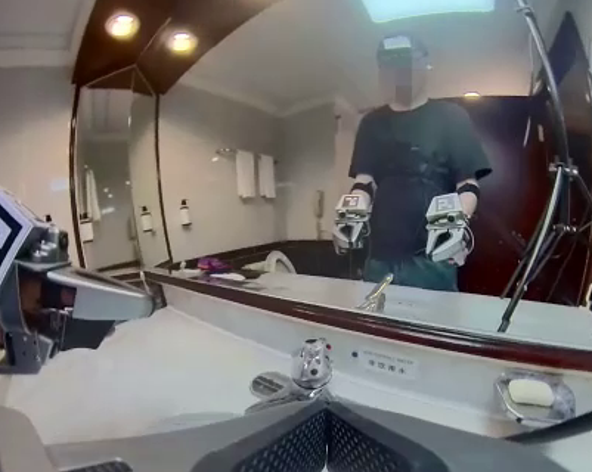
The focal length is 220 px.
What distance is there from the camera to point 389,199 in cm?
83.5

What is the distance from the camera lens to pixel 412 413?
0.23 metres

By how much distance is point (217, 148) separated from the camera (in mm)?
1667

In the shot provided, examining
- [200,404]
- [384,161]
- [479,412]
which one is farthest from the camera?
[384,161]

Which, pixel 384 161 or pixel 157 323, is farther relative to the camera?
pixel 384 161

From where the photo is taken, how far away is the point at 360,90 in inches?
72.08

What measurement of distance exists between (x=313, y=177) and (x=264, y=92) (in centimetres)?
87.5

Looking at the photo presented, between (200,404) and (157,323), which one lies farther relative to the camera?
(157,323)

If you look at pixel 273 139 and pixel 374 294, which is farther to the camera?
pixel 273 139

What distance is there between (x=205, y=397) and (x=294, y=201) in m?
1.91

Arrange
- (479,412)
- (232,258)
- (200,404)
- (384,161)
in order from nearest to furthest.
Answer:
(479,412), (200,404), (384,161), (232,258)

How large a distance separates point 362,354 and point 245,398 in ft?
0.71

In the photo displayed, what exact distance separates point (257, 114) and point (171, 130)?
80.9cm

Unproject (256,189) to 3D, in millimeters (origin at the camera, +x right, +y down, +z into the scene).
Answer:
(-329, -386, 1885)

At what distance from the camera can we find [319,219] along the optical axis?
6.642ft

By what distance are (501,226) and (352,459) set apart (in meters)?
1.59

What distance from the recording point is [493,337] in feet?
0.66

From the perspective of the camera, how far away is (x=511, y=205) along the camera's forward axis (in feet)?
3.35

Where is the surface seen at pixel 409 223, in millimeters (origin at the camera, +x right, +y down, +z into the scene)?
(427, -61, 789)

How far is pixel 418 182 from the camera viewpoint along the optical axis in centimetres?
76.3

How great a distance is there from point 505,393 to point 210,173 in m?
1.82

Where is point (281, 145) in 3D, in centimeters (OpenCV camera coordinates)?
(-15.0, -86.8, 214.9)

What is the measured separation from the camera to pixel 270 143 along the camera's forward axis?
205.8 centimetres
